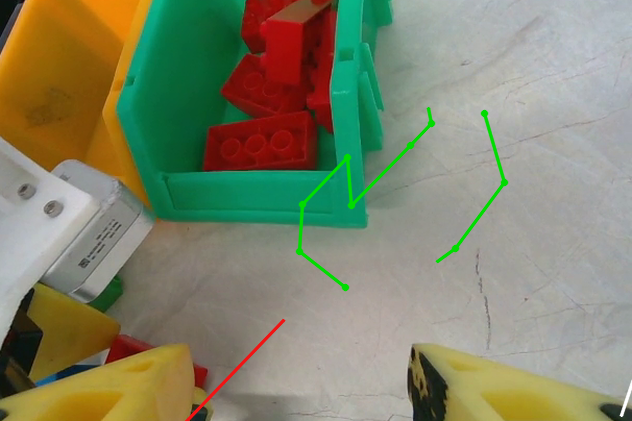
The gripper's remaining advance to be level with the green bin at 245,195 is 12.1 cm.
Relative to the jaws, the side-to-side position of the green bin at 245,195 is 2.6 cm left.
